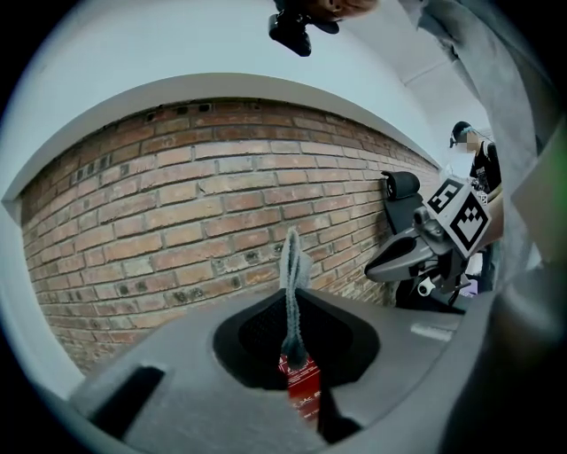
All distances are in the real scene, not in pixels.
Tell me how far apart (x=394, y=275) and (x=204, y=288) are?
0.457m

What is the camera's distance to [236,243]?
382 mm

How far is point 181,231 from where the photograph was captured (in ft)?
1.045

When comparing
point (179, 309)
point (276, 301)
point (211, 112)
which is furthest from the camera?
point (211, 112)

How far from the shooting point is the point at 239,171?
38.7 centimetres

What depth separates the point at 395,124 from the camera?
0.595 metres

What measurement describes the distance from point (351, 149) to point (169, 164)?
2.509 feet

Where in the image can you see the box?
(303, 387)

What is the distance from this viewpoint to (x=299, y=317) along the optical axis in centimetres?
9.5

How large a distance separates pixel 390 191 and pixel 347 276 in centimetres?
57.7

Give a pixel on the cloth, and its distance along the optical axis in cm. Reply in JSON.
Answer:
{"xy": [293, 259], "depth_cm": 10.4}

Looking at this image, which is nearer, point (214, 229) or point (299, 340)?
point (299, 340)

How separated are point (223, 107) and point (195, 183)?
11.63 inches

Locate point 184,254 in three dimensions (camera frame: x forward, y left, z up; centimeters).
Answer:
(32.1, 28.8, -8.4)

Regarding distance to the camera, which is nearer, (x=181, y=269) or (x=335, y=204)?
(x=181, y=269)

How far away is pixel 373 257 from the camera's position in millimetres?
205

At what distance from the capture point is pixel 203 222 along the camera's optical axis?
34.5 centimetres

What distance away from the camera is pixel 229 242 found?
37.5cm

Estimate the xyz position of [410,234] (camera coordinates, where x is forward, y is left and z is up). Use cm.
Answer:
(18.0, -21.2, -1.8)
